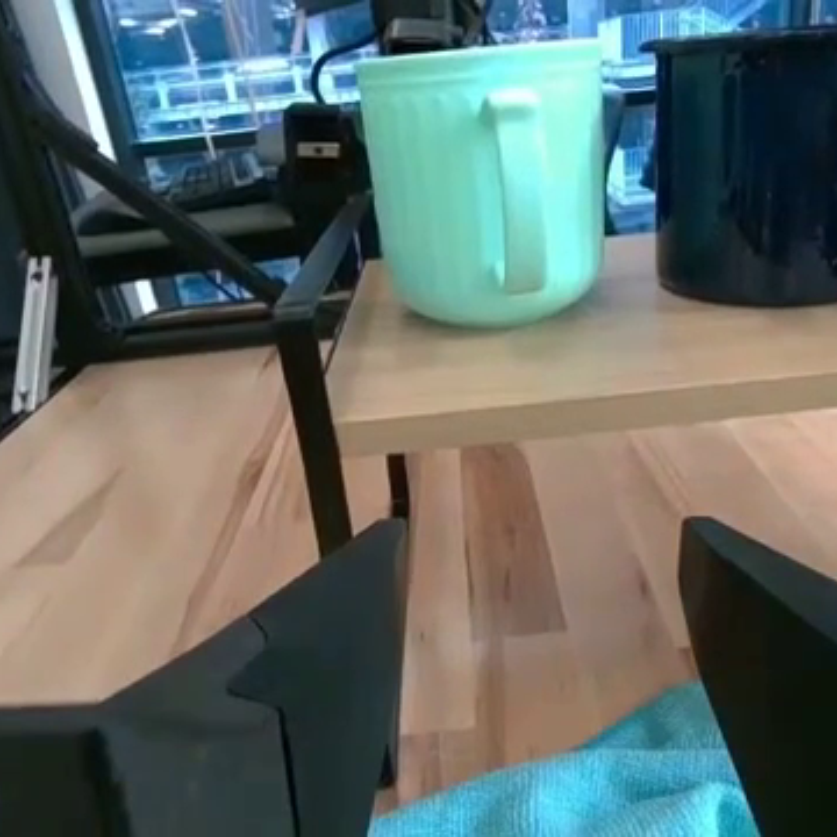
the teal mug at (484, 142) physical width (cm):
8.0
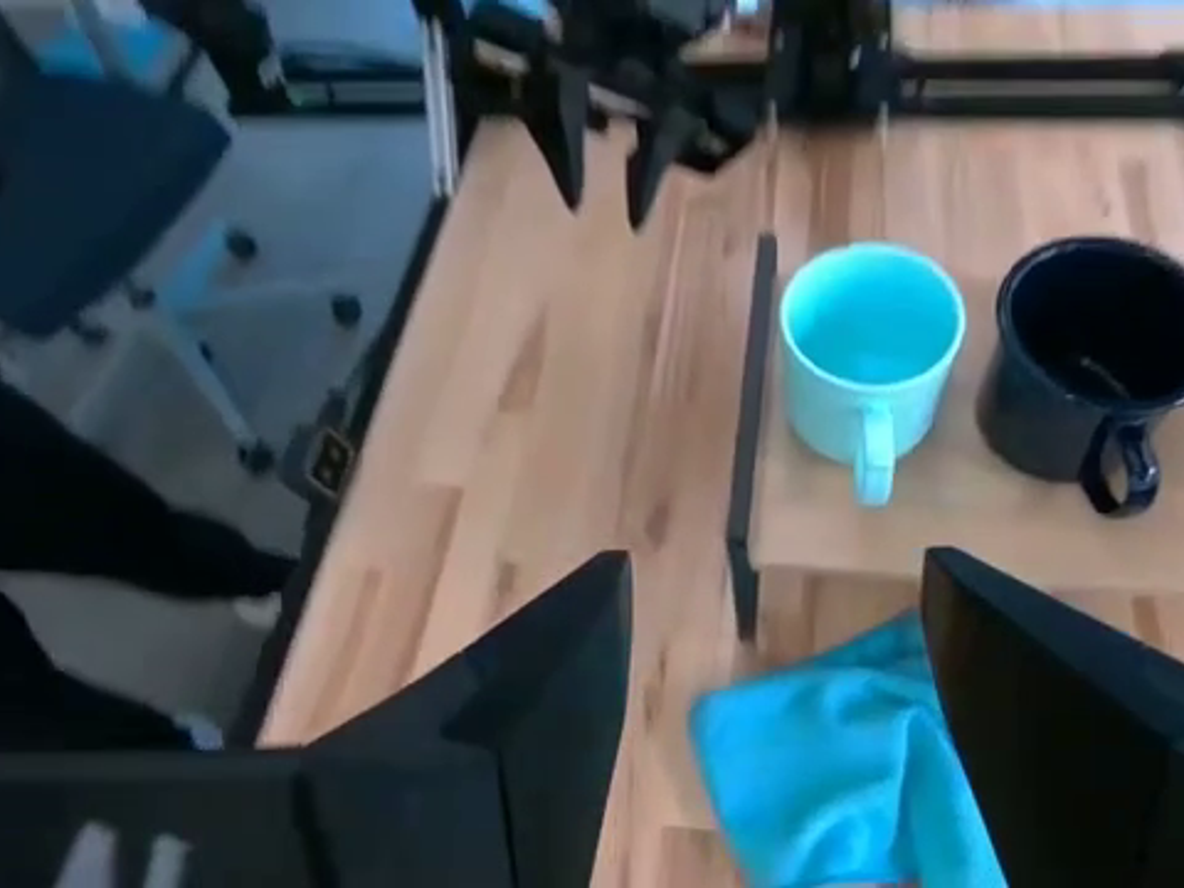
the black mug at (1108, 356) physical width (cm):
8.6
